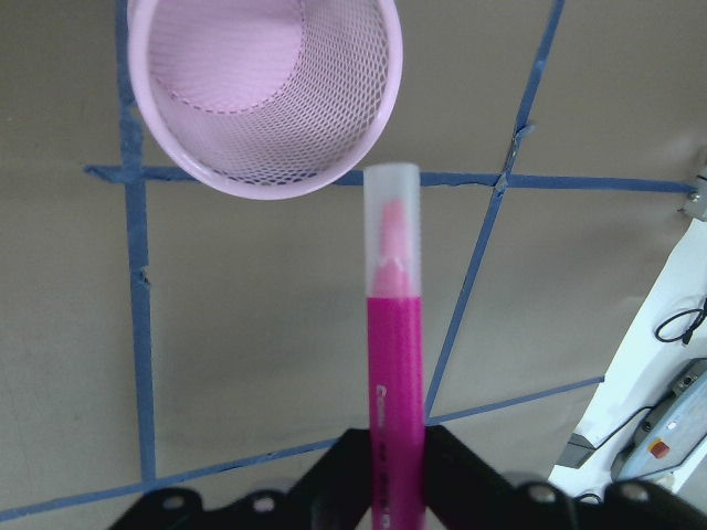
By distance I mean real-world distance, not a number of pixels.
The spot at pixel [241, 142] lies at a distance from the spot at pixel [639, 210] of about 36.5 cm.
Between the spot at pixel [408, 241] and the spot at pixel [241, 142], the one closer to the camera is the spot at pixel [408, 241].
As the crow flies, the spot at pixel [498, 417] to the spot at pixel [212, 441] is 29.6 cm.
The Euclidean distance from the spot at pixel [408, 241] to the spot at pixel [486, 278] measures 29.0 cm.
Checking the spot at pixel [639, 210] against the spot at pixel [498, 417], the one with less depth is the spot at pixel [639, 210].
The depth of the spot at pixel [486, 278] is 40.9 cm.
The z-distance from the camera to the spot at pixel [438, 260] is 37.7 cm.
